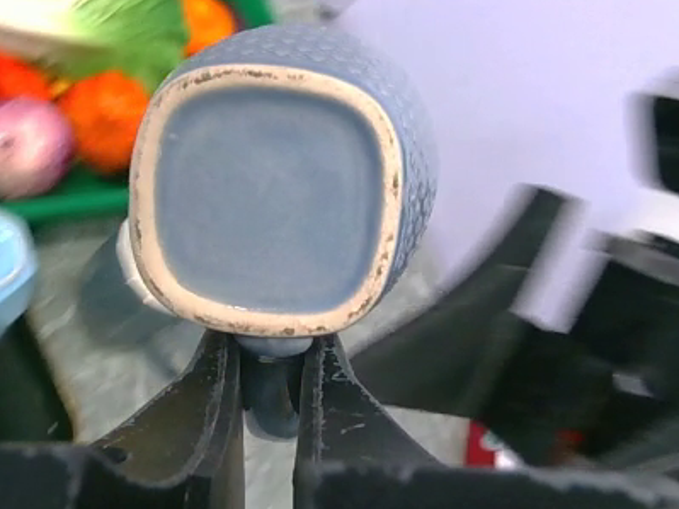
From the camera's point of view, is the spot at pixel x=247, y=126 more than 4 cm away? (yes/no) Yes
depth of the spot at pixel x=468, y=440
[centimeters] Depth: 74.2 cm.
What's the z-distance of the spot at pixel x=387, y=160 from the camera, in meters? Maybe 0.101 m.
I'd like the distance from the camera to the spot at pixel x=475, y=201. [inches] 32.7 in.
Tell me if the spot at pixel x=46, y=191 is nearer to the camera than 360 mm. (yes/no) No
